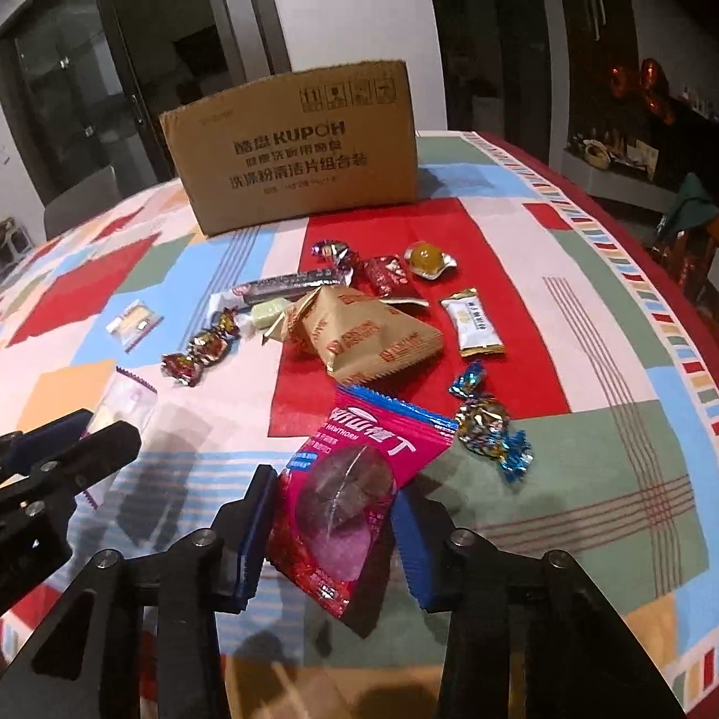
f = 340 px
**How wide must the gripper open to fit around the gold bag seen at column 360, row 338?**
6.5 cm

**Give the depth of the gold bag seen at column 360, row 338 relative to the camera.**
15.2 cm

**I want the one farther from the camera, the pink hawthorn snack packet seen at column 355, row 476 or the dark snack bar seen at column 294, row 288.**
the dark snack bar

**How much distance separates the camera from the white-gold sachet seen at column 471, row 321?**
18.0 cm

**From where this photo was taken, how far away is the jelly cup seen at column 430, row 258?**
22.0 cm

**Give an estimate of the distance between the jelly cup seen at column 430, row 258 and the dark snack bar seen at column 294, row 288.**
9.6 cm

